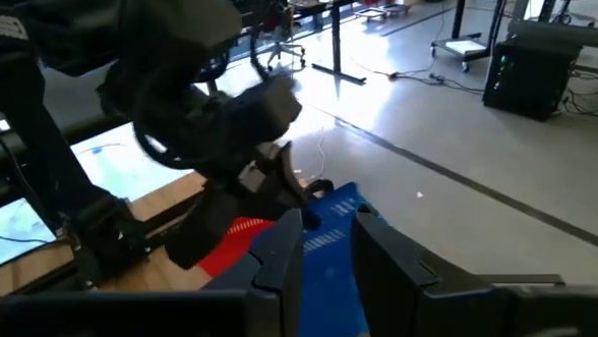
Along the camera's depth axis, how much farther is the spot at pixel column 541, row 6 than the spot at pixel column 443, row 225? 1.01 metres.
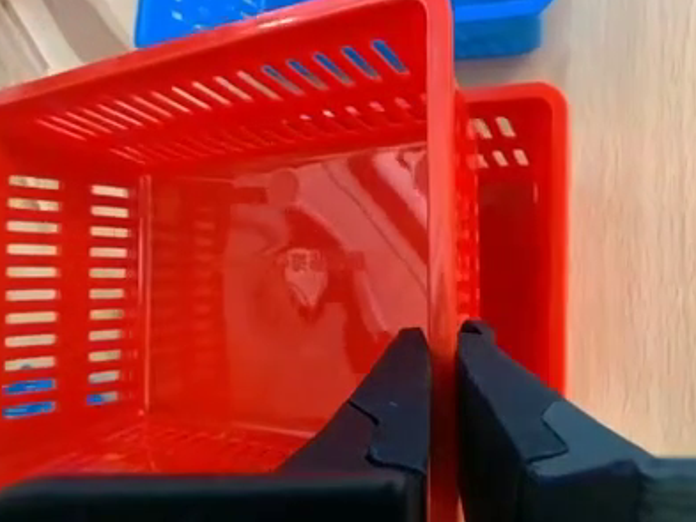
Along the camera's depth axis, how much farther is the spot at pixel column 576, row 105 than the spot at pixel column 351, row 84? 0.06 metres.
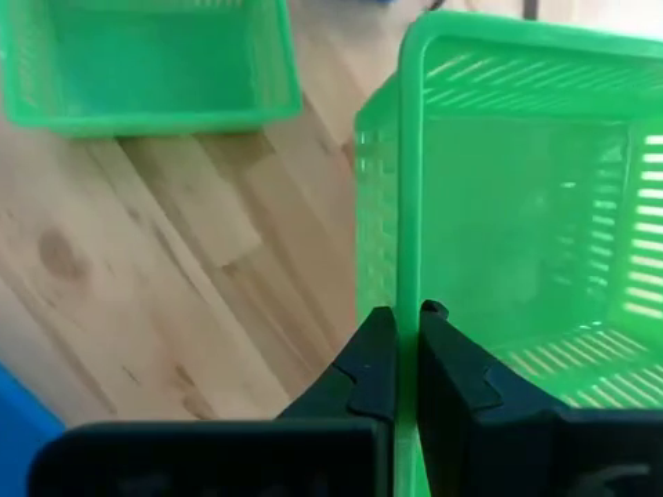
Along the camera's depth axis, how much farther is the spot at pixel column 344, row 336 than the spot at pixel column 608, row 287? 0.11 metres.
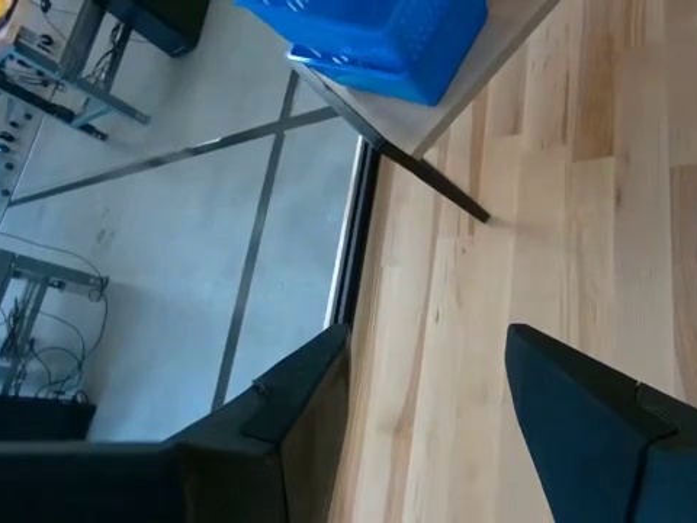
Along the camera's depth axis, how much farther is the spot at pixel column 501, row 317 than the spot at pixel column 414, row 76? 0.10 metres.
